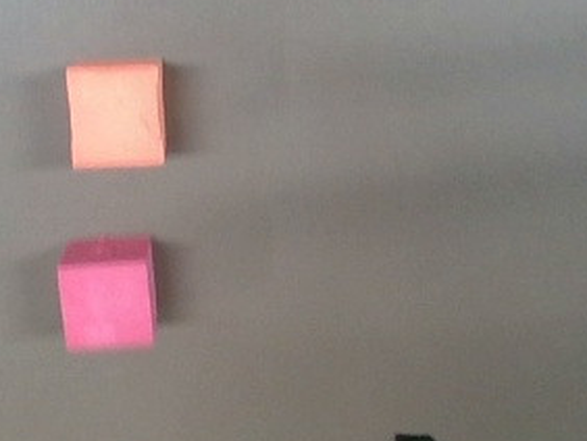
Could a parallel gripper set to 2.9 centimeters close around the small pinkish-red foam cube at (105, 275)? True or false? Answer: False.
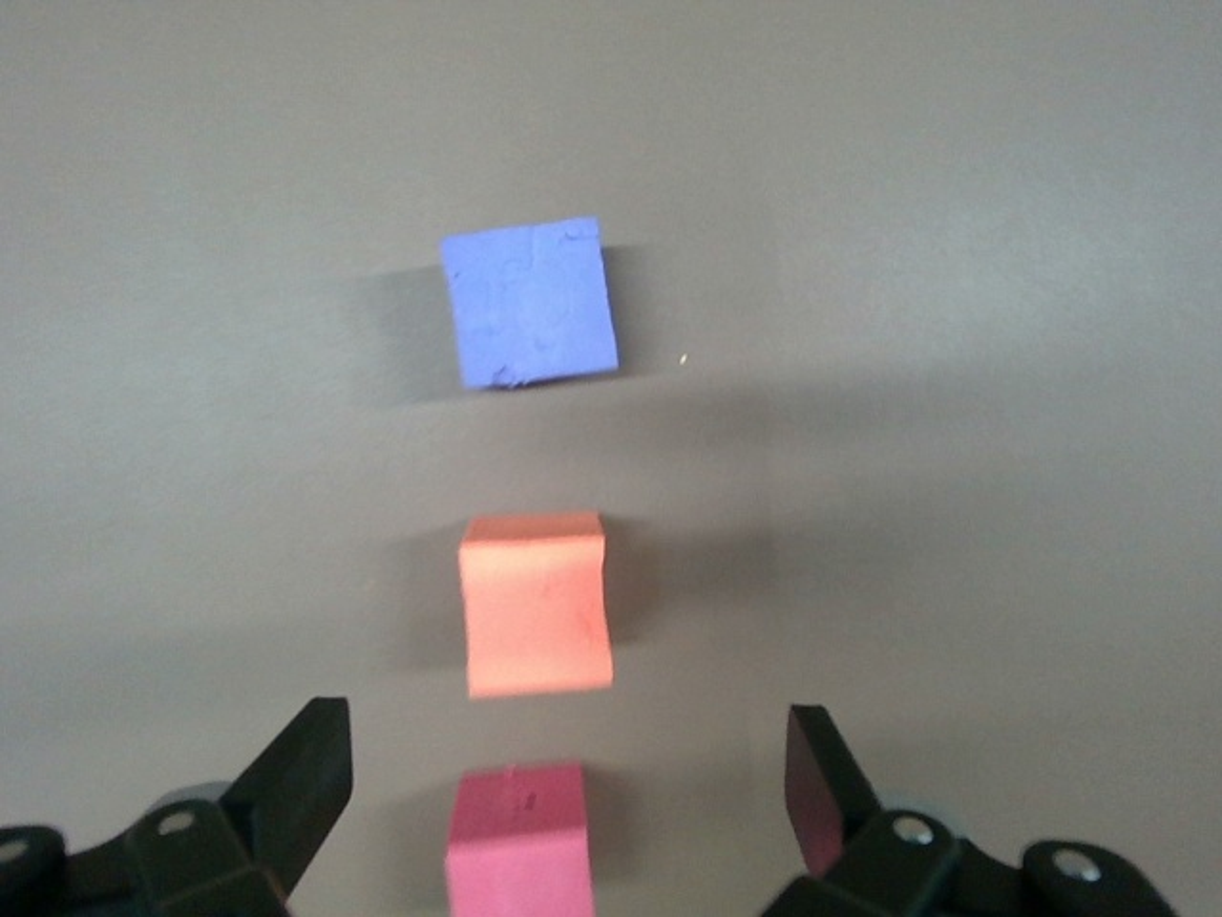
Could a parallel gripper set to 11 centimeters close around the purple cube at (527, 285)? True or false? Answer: True.
